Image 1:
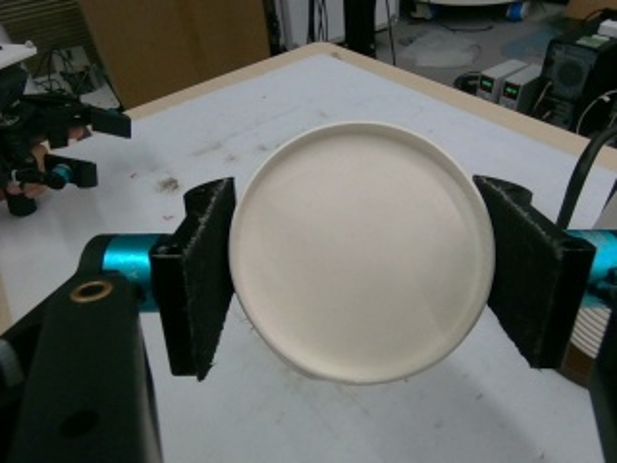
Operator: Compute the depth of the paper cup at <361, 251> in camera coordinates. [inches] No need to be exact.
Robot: 4 in
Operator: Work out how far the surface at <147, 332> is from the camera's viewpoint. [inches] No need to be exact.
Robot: 12 in
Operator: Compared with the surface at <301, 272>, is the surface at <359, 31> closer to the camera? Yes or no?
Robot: no
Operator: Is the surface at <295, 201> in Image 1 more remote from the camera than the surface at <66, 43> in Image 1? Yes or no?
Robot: no
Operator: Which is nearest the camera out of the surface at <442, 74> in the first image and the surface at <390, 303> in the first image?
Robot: the surface at <390, 303> in the first image
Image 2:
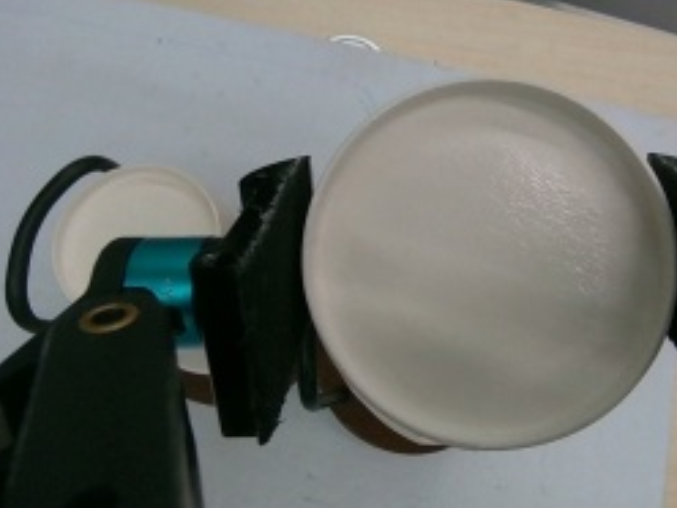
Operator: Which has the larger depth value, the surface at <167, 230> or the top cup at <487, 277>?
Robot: the surface at <167, 230>
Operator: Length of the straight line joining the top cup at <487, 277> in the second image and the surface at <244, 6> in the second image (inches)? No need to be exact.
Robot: 15 in
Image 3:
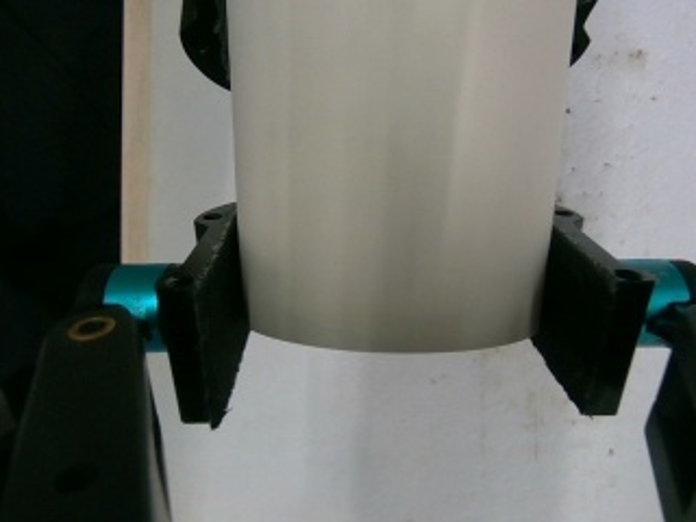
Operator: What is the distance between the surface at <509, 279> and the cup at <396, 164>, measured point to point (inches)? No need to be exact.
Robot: 1 in
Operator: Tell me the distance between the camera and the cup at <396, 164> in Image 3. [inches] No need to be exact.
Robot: 3 in
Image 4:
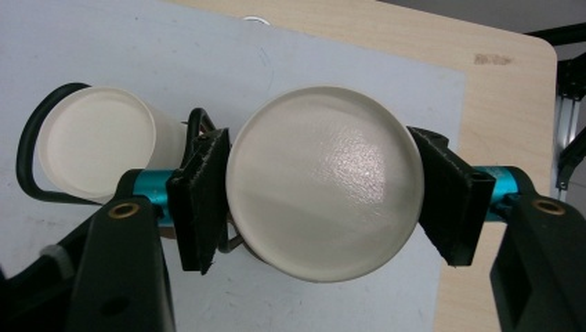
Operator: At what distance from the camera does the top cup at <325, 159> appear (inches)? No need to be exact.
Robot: 4 in
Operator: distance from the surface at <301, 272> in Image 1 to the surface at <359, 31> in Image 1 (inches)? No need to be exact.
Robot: 60 in
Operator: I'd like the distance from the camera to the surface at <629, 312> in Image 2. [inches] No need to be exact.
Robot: 3 in
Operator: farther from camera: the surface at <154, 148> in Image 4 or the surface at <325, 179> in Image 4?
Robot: the surface at <154, 148> in Image 4
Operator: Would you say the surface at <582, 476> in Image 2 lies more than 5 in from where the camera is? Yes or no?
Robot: yes
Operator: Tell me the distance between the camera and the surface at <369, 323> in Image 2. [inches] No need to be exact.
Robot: 4 in
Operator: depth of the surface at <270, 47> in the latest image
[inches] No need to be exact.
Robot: 12 in
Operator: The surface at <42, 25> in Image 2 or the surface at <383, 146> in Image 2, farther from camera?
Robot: the surface at <42, 25> in Image 2
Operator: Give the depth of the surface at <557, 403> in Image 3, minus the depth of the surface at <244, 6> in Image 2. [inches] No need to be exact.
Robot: -8 in
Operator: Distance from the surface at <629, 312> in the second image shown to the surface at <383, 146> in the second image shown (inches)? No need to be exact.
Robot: 2 in
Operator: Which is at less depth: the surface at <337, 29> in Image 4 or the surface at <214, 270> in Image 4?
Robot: the surface at <214, 270> in Image 4
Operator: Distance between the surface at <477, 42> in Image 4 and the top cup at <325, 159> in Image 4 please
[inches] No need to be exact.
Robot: 14 in
